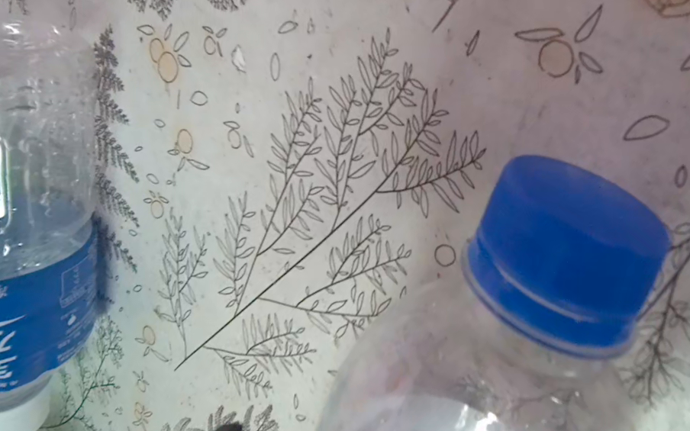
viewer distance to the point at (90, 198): 23.1 centimetres
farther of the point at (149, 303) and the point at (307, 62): the point at (149, 303)
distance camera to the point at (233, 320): 20.3 centimetres
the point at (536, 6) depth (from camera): 10.1 centimetres
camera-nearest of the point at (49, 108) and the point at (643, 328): the point at (643, 328)
